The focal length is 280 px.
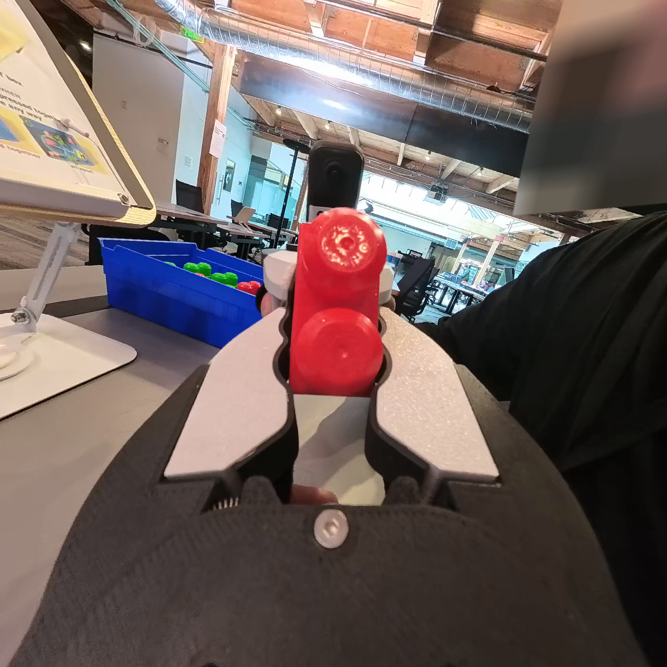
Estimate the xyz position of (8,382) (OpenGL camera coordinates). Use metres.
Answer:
(-0.288, -0.044, -0.248)

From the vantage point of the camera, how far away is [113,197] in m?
0.270

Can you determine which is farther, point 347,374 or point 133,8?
point 133,8

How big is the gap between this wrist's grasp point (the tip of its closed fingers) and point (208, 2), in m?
5.446

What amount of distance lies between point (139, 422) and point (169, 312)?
211mm

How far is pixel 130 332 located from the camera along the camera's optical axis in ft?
1.277

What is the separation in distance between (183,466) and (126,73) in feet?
25.209

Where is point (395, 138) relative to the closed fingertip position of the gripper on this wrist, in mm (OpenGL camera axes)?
(837, 2637, -3655)

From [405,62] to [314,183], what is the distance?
4.130 meters

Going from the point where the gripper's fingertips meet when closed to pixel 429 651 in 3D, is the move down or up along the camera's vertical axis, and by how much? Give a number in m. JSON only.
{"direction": "down", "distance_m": 0.052}

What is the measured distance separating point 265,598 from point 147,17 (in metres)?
6.574

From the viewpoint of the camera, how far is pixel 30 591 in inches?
5.57

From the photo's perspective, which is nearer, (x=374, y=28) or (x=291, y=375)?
(x=291, y=375)

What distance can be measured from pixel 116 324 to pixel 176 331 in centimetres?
7.5

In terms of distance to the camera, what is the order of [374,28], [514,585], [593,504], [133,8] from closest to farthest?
[514,585]
[593,504]
[374,28]
[133,8]

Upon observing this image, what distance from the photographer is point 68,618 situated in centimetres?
4.2

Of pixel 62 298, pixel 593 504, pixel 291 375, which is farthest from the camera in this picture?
pixel 62 298

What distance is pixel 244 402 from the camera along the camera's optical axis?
0.078 metres

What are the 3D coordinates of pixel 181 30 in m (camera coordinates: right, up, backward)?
(-2.147, 4.296, -3.962)

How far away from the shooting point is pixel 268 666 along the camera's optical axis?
3.6cm

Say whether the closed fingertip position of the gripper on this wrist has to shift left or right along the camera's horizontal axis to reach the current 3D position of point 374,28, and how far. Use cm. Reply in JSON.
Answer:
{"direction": "right", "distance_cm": 47.6}

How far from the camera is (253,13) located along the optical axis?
3.476 meters

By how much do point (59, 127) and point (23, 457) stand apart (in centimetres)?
30.1

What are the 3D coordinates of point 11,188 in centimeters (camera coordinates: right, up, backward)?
(-23.0, 10.4, -20.0)

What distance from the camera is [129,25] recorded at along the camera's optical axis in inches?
177.03

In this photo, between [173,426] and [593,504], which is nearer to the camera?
[173,426]

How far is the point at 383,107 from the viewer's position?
3.690 meters
